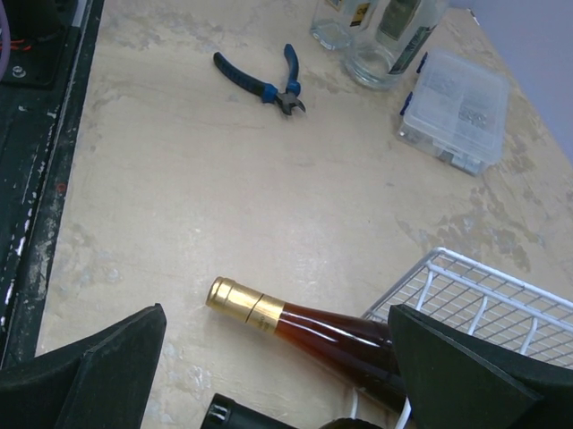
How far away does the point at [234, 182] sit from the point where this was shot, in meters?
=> around 0.443m
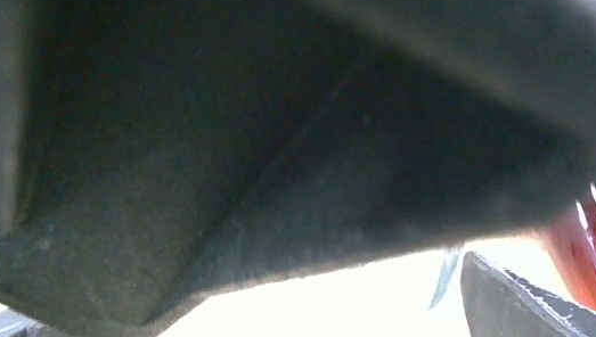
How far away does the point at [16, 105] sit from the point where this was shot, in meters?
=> around 0.043m
